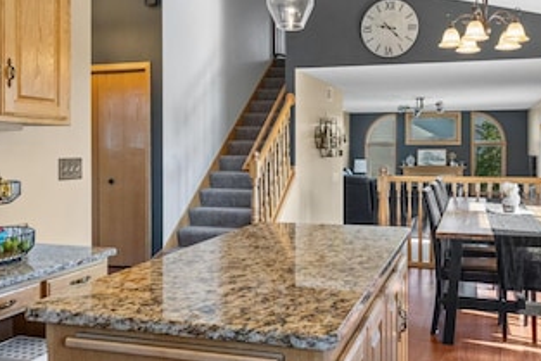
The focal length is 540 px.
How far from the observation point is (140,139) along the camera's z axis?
5404 mm

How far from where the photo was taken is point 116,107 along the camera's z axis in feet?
18.0

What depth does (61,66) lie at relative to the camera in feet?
8.68

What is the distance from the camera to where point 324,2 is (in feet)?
18.6

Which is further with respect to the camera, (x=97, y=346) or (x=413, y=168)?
(x=413, y=168)

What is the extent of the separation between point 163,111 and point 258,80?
255 centimetres

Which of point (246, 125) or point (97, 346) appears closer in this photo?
point (97, 346)

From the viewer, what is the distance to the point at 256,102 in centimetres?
743

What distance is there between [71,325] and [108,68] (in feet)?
15.1

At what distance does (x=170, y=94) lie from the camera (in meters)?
5.42

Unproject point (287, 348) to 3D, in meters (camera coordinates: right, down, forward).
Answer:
(0.04, 0.32, 1.06)

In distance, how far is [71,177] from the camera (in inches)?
121

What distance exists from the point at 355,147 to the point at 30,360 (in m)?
10.5

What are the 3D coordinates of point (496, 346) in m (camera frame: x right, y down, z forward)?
(1.46, 1.06, 3.35)

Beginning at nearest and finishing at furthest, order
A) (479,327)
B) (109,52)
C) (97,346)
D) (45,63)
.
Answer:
(97,346) → (45,63) → (479,327) → (109,52)

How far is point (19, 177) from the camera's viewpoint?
2.74m

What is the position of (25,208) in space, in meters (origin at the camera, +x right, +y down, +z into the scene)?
(-1.18, 0.13, 2.78)

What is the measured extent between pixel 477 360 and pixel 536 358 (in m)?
0.36

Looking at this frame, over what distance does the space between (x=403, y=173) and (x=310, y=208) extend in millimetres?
5698

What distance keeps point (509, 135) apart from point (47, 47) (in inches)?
417

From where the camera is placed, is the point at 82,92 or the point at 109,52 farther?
the point at 109,52

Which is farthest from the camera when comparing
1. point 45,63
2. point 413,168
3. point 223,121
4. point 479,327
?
point 413,168

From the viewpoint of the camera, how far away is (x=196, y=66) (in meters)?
5.95
